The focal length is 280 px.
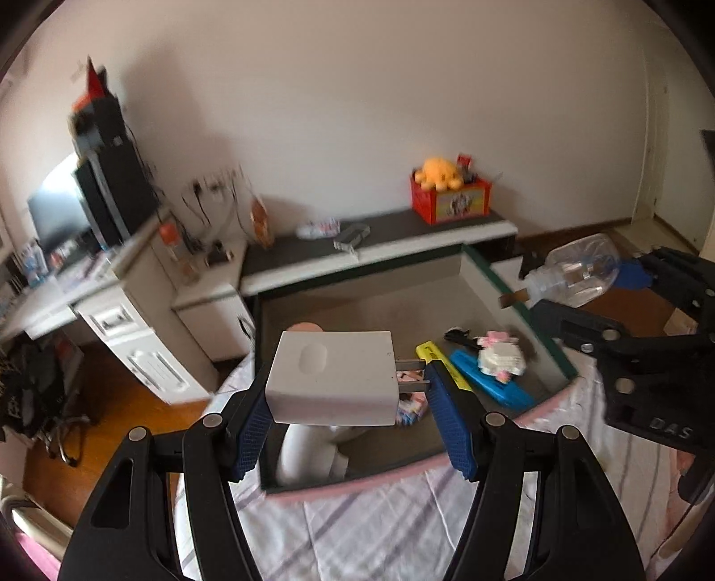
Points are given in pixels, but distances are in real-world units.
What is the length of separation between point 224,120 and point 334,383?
1.150 m

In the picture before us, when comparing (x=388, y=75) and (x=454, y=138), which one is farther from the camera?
(x=454, y=138)

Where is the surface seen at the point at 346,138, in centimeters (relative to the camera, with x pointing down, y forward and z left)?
(-64.0, 100.7, 1.9)

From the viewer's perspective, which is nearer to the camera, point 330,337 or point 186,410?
point 330,337

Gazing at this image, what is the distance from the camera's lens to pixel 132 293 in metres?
0.672

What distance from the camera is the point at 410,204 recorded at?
125.6cm

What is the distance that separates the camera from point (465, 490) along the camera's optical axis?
173 mm

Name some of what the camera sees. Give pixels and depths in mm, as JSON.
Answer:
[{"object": "striped bedsheet", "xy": [380, 527], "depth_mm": 162}, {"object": "white wall charger", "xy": [333, 378], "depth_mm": 95}]

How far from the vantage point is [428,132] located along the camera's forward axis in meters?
1.046

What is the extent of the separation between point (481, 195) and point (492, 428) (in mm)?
1215

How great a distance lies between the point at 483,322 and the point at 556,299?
20.0 centimetres

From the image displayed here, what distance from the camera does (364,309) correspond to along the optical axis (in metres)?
0.350

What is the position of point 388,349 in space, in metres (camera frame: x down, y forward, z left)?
(0.022, 0.105, -0.015)

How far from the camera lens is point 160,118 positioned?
2.452 feet

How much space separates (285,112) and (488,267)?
995 mm

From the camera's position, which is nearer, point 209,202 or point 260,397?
point 260,397

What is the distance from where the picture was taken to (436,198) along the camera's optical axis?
1027mm

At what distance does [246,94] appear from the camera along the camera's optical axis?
31.66 inches
